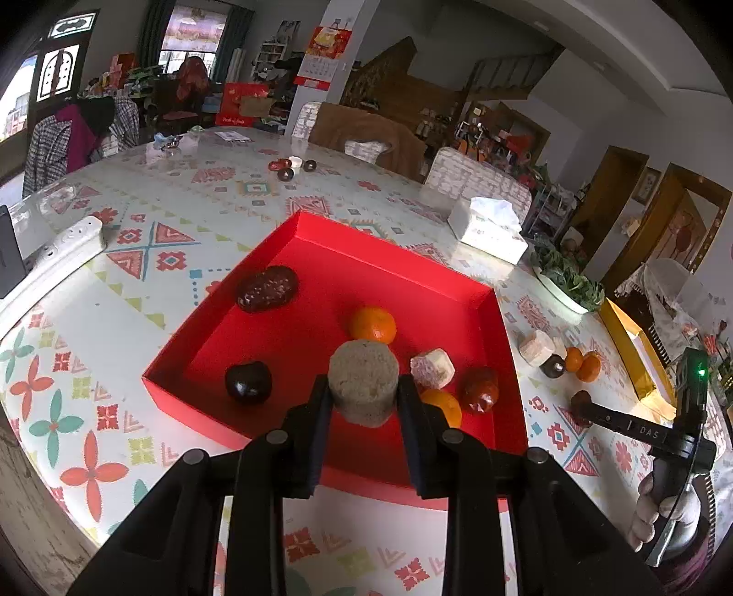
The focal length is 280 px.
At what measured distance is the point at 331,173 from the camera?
0.528 m

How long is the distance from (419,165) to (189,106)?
3.237 meters

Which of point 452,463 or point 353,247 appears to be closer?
point 452,463

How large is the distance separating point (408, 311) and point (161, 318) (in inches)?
8.59

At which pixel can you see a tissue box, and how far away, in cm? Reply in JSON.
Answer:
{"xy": [490, 229], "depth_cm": 44.2}

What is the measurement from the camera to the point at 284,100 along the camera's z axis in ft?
6.918

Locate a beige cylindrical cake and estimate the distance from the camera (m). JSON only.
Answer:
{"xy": [363, 366], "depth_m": 0.114}

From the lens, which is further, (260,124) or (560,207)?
(560,207)

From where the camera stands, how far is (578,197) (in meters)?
2.898

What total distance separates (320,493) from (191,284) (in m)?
0.191

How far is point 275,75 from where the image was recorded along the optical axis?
1.963 m

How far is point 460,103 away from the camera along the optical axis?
2.645 m

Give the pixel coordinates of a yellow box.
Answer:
(631, 348)

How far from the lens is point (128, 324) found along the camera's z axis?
156 millimetres

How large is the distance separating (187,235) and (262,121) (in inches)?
103.28

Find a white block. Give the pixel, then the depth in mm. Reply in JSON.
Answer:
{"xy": [433, 366], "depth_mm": 189}

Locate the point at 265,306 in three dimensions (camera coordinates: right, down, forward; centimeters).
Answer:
(-7.3, -0.2, 20.0)

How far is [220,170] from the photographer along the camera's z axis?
39.6cm

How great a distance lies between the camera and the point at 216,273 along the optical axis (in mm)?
225

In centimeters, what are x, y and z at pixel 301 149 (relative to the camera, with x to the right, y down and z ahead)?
(-16.3, -41.1, 62.8)

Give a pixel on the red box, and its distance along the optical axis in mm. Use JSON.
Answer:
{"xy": [393, 256], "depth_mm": 297}

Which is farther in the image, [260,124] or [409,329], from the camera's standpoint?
[260,124]

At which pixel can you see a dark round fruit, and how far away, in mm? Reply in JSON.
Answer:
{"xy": [248, 383], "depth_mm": 144}
